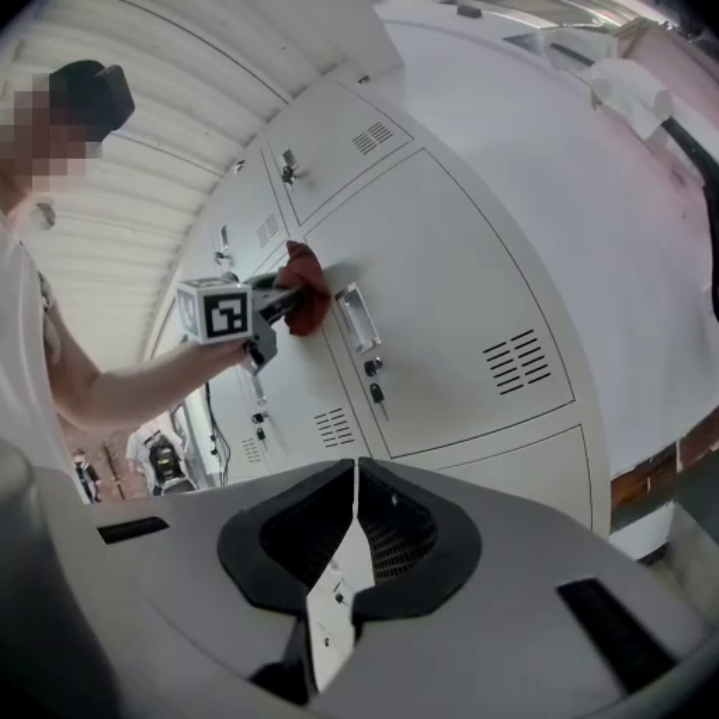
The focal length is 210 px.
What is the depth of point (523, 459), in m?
0.20
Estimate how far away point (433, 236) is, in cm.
24.9
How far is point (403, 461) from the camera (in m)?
0.28
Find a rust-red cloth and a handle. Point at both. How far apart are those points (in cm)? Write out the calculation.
Rust-red cloth: pixel (304, 270), depth ≈ 29.1 cm
Handle: pixel (365, 337), depth ≈ 30.5 cm
Offset in the image plane ≈ 13.2 cm
Depth offset = 30.5 - 29.1 = 1.4 cm
Straight-line distance = sqrt(offset in the image plane^2 + depth offset^2) = sqrt(13.2^2 + 1.4^2) = 13.3 cm
